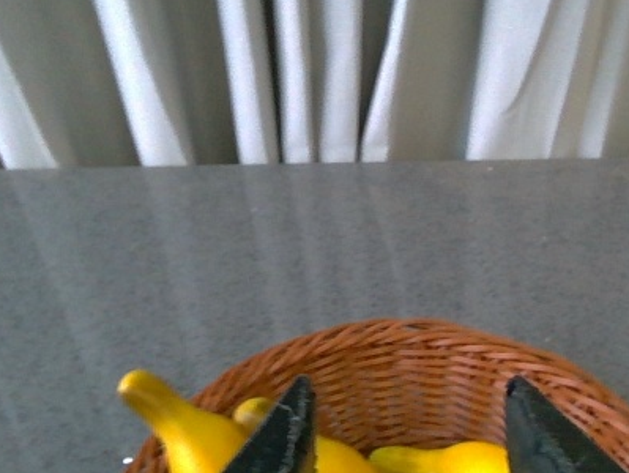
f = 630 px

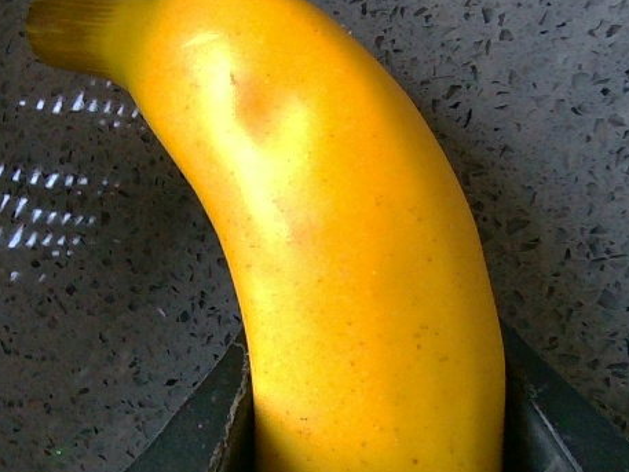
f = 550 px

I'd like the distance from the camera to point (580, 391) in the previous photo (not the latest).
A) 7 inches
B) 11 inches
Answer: B
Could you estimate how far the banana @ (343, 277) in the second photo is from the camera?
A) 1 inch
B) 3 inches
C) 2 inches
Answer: B
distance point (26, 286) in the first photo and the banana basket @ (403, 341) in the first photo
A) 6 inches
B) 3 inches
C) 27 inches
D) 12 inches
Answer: D
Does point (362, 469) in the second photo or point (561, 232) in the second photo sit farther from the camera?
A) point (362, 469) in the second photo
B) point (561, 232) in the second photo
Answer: B
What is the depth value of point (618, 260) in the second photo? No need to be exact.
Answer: 4 inches
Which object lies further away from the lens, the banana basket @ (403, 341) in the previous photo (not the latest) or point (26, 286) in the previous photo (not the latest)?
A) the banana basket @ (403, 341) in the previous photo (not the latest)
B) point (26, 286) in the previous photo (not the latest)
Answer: B
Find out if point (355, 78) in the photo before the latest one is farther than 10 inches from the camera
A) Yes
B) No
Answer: A
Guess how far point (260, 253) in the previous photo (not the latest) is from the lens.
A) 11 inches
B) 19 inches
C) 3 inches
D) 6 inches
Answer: B
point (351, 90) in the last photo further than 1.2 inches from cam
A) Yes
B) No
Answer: A
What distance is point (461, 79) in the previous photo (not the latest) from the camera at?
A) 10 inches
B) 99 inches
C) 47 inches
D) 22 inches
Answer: D
